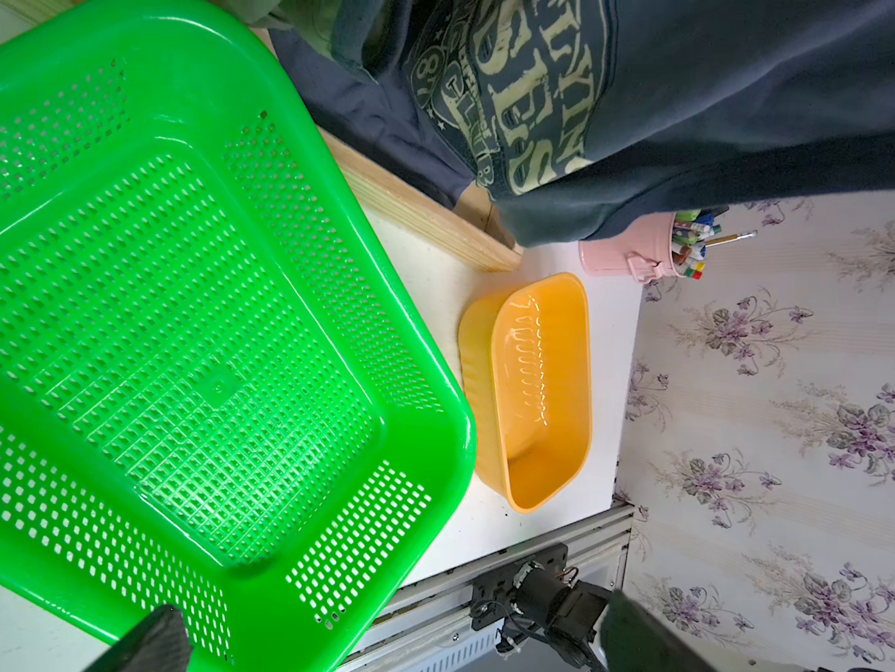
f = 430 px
**Question:** If we only count the gripper's forward direction, how far is the green basket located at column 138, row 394 from the fingertips? Round it. Write numbers in words.
**Answer:** Twenty-one centimetres.

**Question:** how far sideways is the green basket from the tool tip
Round it. Write numbers in words.
**Answer:** Eighteen centimetres to the left.

